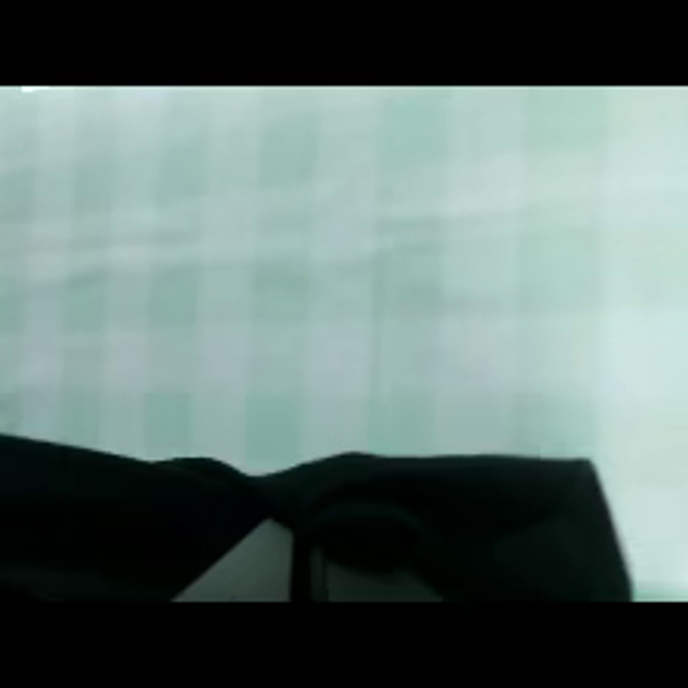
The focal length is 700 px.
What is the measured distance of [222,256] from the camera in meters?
0.45

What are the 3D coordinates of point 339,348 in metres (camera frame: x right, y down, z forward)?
(0.023, -0.019, 0.406)

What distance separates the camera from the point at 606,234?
345 millimetres

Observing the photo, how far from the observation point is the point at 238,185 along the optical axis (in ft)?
1.48

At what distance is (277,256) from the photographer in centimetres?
43.3

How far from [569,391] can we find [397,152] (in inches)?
6.54

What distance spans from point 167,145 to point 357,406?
0.23 m

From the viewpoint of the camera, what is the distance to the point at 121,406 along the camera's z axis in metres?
0.48

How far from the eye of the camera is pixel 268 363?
428 millimetres

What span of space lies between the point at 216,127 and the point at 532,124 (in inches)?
8.01

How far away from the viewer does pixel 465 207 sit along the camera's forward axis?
0.38 meters

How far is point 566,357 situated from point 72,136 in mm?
385

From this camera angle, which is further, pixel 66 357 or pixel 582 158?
pixel 66 357

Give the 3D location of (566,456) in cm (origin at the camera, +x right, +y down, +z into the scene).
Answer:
(13.0, 3.6, 34.2)

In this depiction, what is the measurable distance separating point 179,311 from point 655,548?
0.999ft

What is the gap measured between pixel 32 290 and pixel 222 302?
0.17 meters

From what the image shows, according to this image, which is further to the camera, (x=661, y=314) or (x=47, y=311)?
(x=47, y=311)

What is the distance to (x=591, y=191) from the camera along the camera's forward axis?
35.0 centimetres

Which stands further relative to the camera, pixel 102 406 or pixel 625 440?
pixel 102 406

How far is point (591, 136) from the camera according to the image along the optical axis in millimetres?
353

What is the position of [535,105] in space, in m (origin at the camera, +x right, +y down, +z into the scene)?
(0.123, -0.144, 0.367)
